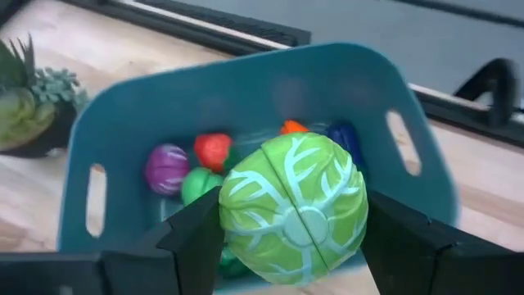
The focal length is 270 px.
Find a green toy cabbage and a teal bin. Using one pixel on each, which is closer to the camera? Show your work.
Green toy cabbage: pixel (292, 208), depth ≈ 7.9 cm
Teal bin: pixel (245, 90), depth ≈ 27.3 cm
Compare the depths: 7.9 < 27.3
Closer: green toy cabbage
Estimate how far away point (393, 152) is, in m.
0.242
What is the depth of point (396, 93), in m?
0.224
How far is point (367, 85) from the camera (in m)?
0.250
